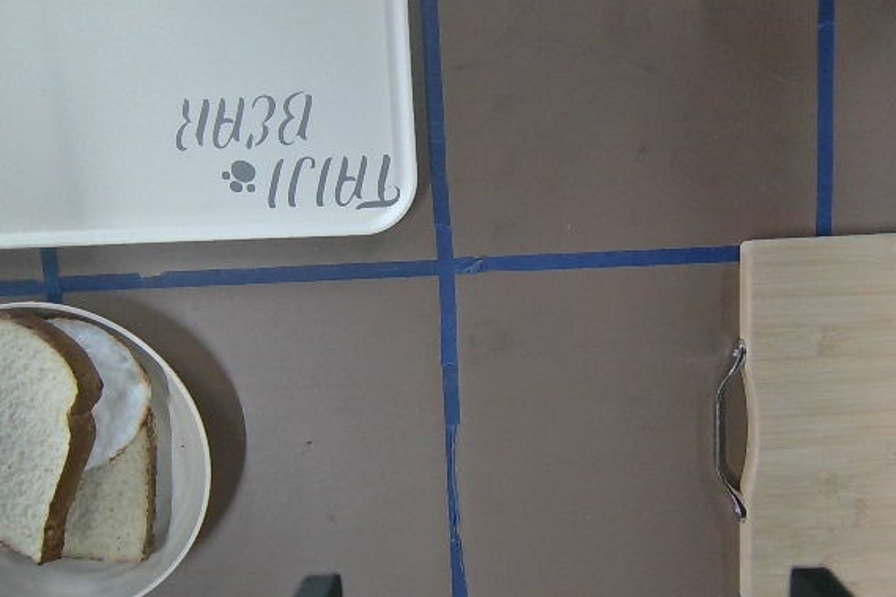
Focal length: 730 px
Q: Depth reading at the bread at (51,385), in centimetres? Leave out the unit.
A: 41.8
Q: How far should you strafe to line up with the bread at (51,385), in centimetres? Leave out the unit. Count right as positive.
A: -27.6
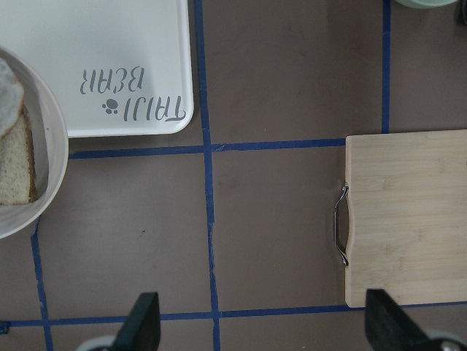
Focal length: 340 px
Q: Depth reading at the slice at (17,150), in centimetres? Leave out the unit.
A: 35.0
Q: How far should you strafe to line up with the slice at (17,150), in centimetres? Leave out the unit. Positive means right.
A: -24.0
